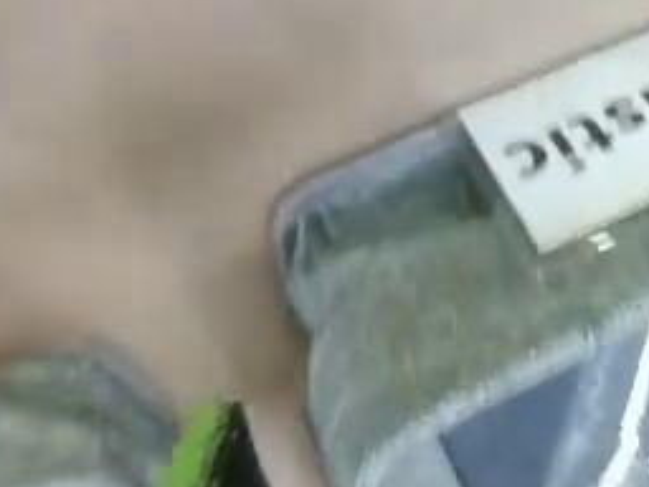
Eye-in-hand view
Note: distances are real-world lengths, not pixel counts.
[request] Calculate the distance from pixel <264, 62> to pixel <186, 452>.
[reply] 20 centimetres.
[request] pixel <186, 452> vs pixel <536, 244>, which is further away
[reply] Pixel <536, 244>.
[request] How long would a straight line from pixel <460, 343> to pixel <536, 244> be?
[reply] 4 centimetres.
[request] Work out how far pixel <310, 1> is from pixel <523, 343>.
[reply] 14 centimetres.
